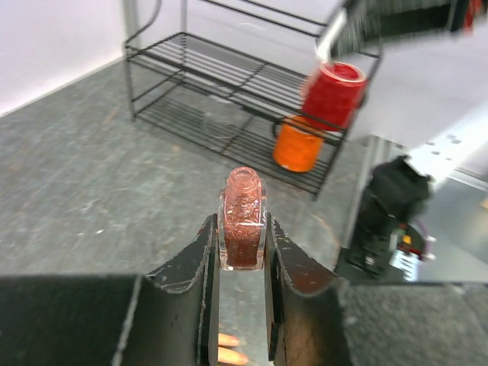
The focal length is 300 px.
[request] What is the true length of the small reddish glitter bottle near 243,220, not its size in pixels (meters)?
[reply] 0.046 m
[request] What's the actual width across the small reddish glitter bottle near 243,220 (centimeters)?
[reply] 1.9 cm
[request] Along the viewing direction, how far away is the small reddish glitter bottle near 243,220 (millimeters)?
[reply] 121 mm
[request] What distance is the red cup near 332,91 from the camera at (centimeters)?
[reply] 45.8 cm
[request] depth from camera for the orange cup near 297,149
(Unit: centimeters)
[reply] 57.4 cm
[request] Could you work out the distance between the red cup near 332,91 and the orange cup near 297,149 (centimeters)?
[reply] 14.3 cm
